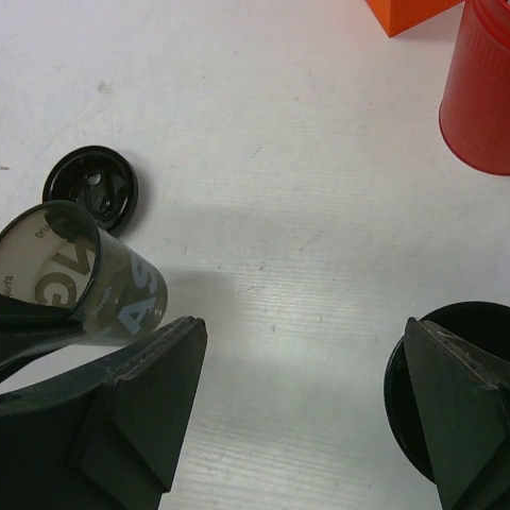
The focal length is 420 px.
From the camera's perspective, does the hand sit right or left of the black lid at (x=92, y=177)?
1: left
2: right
2
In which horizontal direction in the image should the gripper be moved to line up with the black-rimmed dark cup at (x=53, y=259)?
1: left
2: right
1
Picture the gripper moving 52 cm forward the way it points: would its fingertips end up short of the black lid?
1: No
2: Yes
1
